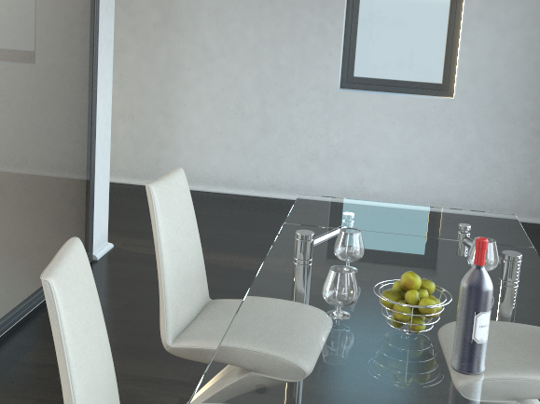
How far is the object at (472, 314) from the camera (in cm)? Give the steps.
Edges: (483, 237), (466, 374)
Physical size ~ 32.9 cm
Size in pixels = sqrt((483 - 466)**2 + (374 - 237)**2) = 138 px
Focal length ~ 830 px
Distance = focal length * physical size / size in pixels = 830 * 32.9 / 138 = 197.9 cm
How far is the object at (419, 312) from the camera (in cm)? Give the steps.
Edges: (373, 289), (450, 303)
Physical size ~ 20.6 cm
Size in pixels = sqrt((450 - 373)**2 + (303 - 289)**2) = 78 px
Distance = focal length * physical size / size in pixels = 830 * 20.6 / 78 = 219.2 cm
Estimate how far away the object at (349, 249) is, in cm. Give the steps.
Edges: (348, 227), (348, 266)
Physical size ~ 12.4 cm
Size in pixels = 266 - 227 = 39 px
Distance = focal length * physical size / size in pixels = 830 * 12.4 / 39 = 263.9 cm
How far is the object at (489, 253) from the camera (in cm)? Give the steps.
Edges: (486, 238), (486, 271)
Physical size ~ 10.4 cm
Size in pixels = 271 - 238 = 33 px
Distance = focal length * physical size / size in pixels = 830 * 10.4 / 33 = 261.6 cm
